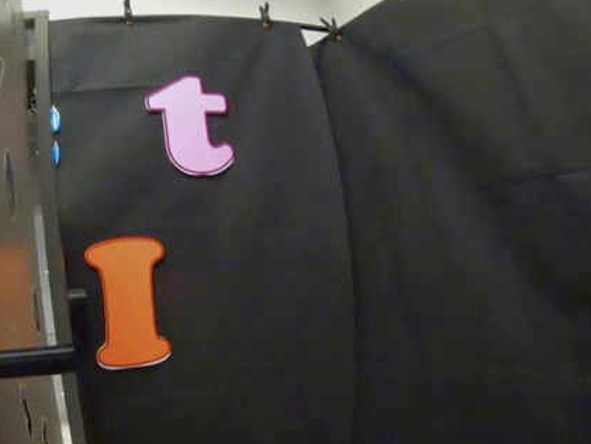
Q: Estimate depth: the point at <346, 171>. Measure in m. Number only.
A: 1.194
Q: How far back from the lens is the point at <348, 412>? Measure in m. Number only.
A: 1.072
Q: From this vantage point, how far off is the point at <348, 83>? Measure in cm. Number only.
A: 120.1
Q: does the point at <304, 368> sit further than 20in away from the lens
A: yep
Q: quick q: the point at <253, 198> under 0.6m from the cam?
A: nope
